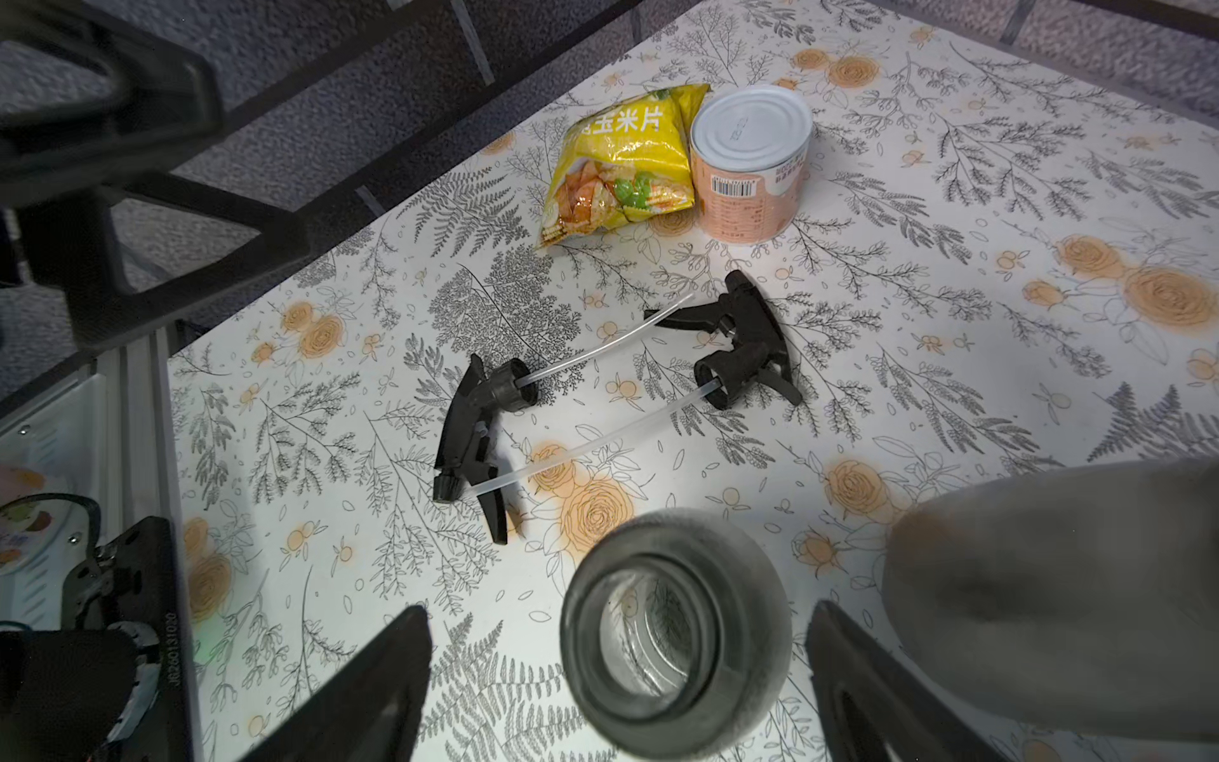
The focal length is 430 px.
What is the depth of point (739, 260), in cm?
30.3
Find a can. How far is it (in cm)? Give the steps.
Location: (751, 131)
Endpoints: (692, 164), (804, 164)
Size in the image = 804 - 692 = 112 px
Physical size: about 6.8 cm
Depth = focal length * physical size / size in the image = 430 * 6.8 / 112 = 26.1 cm
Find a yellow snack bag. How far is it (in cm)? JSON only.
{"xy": [619, 181], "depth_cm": 29.7}
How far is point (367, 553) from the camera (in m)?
0.267
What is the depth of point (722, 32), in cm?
42.1
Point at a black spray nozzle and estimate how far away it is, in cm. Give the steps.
Location: (738, 313)
Endpoints: (697, 382), (780, 327)
Size in the image = sqrt((780 - 697)^2 + (382 - 327)^2) = 100 px
Physical size: about 5.8 cm
Depth = focal length * physical size / size in the image = 430 * 5.8 / 100 = 24.9 cm
